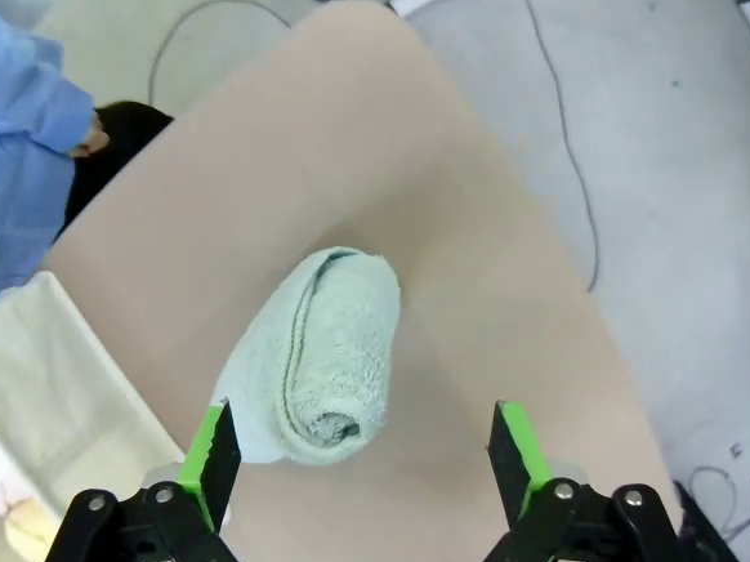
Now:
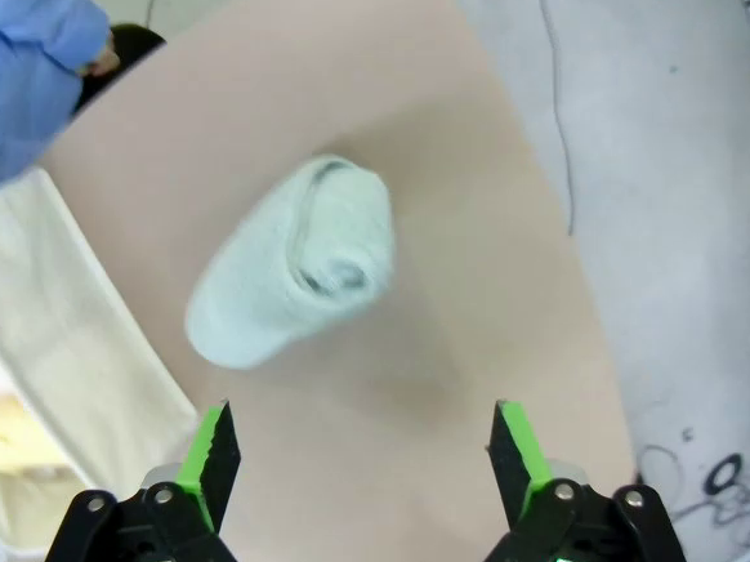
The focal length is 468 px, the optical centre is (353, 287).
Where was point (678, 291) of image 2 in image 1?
[710, 308]
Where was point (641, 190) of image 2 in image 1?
[661, 211]
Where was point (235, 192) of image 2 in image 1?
[244, 289]
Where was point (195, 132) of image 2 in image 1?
[197, 230]
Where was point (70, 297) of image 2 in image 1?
[90, 404]
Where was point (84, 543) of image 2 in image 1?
on the gripper
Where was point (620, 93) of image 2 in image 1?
[628, 116]
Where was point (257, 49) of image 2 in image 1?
[249, 139]
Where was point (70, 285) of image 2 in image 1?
[89, 392]
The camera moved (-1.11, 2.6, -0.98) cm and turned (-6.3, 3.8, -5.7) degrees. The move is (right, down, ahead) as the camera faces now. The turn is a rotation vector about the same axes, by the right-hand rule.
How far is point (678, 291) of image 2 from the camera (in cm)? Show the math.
In image 1: (710, 308)
Lens distortion: too large to triangulate
Estimated depth ≈ 126.8 cm
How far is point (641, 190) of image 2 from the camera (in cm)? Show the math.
In image 1: (661, 211)
Lens distortion: too large to triangulate
Estimated depth ≈ 117.8 cm
